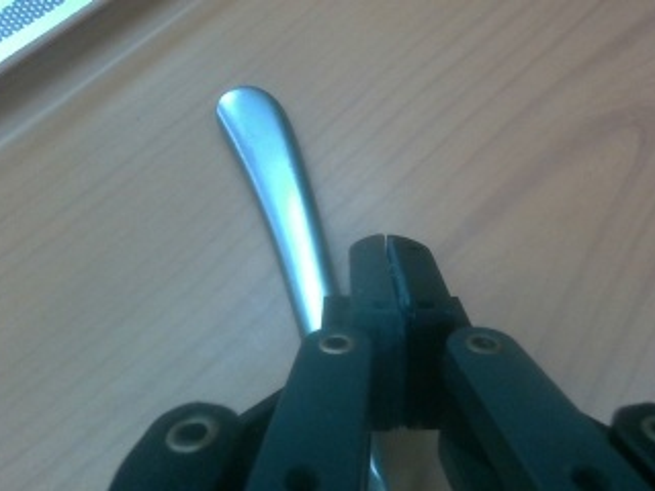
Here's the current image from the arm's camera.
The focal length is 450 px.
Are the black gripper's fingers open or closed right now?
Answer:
Closed, or very nearly so.
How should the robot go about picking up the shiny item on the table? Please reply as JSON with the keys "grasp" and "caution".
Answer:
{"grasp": "Open the fingers, line them up across the narrow part and close on both sides", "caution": "The smooth surface may slip, and the hidden end could be sharp or pointed"}
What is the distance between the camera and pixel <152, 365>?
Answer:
4.3 inches
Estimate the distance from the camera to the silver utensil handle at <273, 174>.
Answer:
4.8 inches
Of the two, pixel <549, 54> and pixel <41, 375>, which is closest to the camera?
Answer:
pixel <41, 375>
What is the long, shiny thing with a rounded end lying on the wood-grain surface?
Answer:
It looks like the smooth metal handle of a piece of cutlery, though its other end is hidden from view.
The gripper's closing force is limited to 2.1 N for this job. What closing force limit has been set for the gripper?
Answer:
The closing force limit is 2.1 N.
